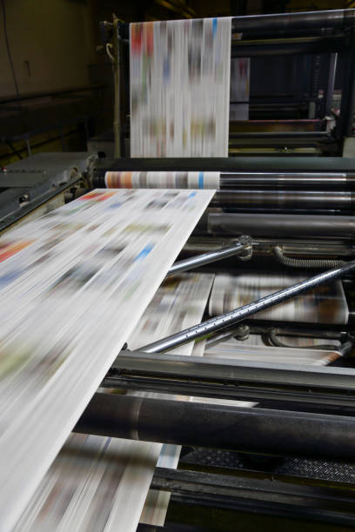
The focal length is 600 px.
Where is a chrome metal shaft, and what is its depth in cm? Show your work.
Position in the image: (214, 256)
Edges: (166, 274), (251, 244)
Size in pixels = √((251 - 166)² + (274 - 244)²) = 90 px
Physical size ≈ 46.2 cm
Distance = focal length · physical size / size in pixels = 600 · 46.2 / 90 = 308.0 cm
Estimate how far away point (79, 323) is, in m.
2.17
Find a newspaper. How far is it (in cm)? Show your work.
Position in the image: (287, 309)
Edges: (212, 290), (346, 306)
Size in pixels = √((346 - 212)² + (306 - 290)²) = 135 px
Physical size ≈ 74.1 cm
Distance = focal length · physical size / size in pixels = 600 · 74.1 / 135 = 329.3 cm
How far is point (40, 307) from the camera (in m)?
2.27
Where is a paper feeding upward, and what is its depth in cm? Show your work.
Position in the image: (180, 87)
Edges: (177, 155), (184, 21)
Size in pixels = √((184 - 177)² + (155 - 21)²) = 134 px
Physical size ≈ 87.2 cm
Distance = focal length · physical size / size in pixels = 600 · 87.2 / 134 = 390.4 cm
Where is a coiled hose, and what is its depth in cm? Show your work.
Position in the image: (324, 347)
Edges: (267, 338), (351, 349)
Size in pixels = √((351 - 267)² + (349 - 338)²) = 85 px
Physical size ≈ 44.0 cm
Distance = focal length · physical size / size in pixels = 600 · 44.0 / 85 = 310.6 cm
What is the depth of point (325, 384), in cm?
219.2
